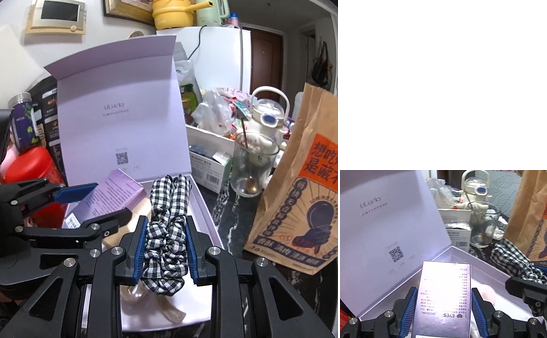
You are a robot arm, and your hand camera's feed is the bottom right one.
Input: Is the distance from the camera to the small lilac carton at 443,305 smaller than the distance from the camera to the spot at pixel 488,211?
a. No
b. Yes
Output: b
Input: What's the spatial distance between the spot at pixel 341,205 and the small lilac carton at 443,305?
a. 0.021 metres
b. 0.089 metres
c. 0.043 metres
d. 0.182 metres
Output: d
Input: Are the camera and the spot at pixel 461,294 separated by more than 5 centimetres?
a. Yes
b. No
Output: a
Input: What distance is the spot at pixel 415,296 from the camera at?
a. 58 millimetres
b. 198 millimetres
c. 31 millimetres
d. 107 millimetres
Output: d
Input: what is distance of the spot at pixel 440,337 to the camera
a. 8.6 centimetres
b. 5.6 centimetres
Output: a
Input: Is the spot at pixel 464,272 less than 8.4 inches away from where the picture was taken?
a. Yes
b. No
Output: a
